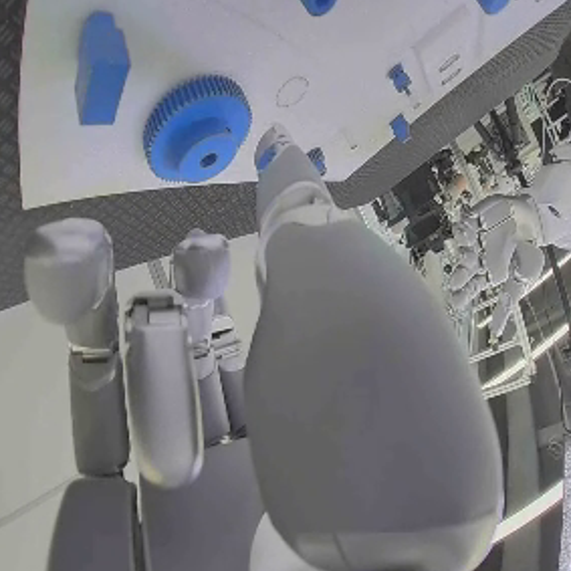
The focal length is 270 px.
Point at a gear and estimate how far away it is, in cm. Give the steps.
Location: (198, 130)
Opposite edges: (163, 180), (227, 79)
Size in pixels = √((227 − 163)² + (180 − 79)²) = 120 px
Real size ≈ 5.3 cm
Distance = focal length × real size ÷ size in pixels = 270 × 5.3 ÷ 120 = 11.9 cm
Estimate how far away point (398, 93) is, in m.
0.227
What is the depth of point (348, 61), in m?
0.152
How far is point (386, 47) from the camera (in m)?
0.153
